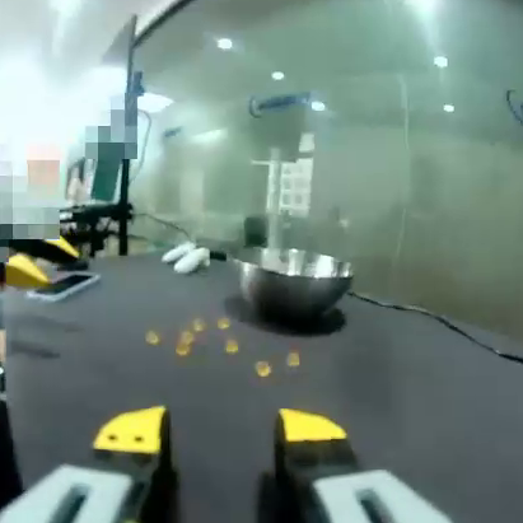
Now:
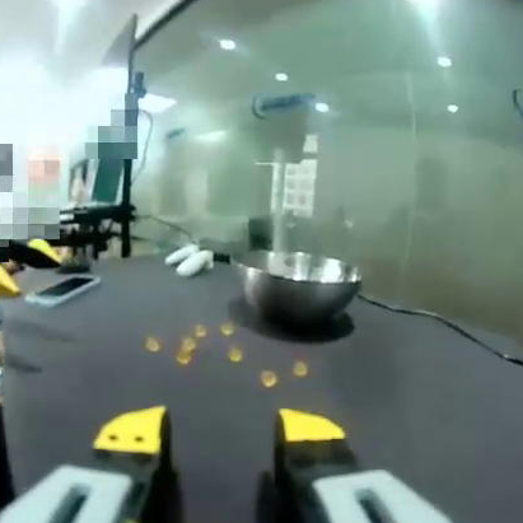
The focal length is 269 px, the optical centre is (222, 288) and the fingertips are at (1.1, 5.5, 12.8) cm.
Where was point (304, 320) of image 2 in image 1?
[298, 313]
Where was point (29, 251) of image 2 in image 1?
[46, 246]
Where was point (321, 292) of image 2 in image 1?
[314, 286]
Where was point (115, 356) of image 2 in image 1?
[116, 350]
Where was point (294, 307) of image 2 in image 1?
[288, 301]
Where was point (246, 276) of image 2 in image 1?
[242, 272]
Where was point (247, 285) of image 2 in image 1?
[243, 281]
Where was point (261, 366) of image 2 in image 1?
[257, 357]
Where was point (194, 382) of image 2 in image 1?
[193, 374]
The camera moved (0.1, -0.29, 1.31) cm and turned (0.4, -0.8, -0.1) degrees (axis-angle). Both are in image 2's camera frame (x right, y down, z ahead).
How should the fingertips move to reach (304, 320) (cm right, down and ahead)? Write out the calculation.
Match in image 1: (298, 313)
Lens distortion: small
Corrected for the turn = (298, 313) rotated by (-0.4, 0.8, 0.1) degrees = (302, 315)
Parallax in y = 315 - 320 = -5 px, too small to triangulate
Depth ≈ 33.7 cm
Right of the camera ≈ 10.8 cm
Down from the camera ≈ 4.1 cm
From the fingertips = (right, down, depth) - fingertips = (10.8, 4.1, 33.7) - (1.1, 5.5, 12.8) = (9.7, -1.4, 20.9) cm
Between the fingers? no
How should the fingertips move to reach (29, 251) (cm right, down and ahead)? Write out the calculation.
Match in image 1: (46, 246)
Lens distortion: too large to triangulate
Depth ≈ 23.9 cm
Right of the camera ≈ -21.2 cm
Down from the camera ≈ -4.1 cm
From the fingertips = (right, down, depth) - fingertips = (-21.2, -4.1, 23.9) - (1.1, 5.5, 12.8) = (-22.3, -9.6, 11.1) cm
Between the fingers? no
